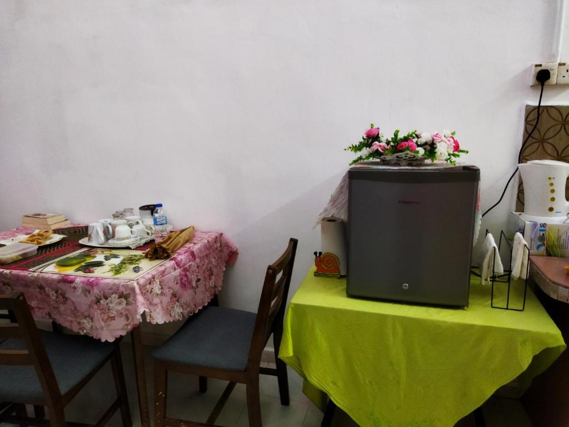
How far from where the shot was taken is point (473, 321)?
3.78ft

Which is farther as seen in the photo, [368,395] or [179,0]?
[179,0]

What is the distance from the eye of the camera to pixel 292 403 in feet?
5.78

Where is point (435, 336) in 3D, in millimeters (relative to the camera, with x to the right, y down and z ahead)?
(473, 386, 1167)

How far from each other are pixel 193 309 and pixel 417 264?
970 mm

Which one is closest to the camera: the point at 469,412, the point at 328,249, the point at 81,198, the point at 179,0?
the point at 469,412

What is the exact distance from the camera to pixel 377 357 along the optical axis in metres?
1.22

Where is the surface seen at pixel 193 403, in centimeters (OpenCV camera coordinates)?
(-43, 91, 178)

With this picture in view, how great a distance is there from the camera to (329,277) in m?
1.50

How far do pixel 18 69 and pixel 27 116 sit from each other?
0.84 feet

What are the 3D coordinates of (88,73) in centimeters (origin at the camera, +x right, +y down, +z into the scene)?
(-104, -75, 199)

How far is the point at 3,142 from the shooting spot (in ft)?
7.19

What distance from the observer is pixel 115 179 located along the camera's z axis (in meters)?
2.07

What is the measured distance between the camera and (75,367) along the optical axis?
4.46ft

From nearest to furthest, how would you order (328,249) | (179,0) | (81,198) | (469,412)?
(469,412)
(328,249)
(179,0)
(81,198)

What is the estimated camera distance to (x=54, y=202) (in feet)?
7.22

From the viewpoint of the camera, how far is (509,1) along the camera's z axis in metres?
1.48

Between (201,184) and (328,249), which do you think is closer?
(328,249)

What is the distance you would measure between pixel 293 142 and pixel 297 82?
0.91ft

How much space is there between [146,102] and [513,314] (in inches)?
73.3

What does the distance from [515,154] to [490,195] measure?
19 cm

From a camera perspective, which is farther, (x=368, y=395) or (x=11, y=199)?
(x=11, y=199)

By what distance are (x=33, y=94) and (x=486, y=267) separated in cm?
241
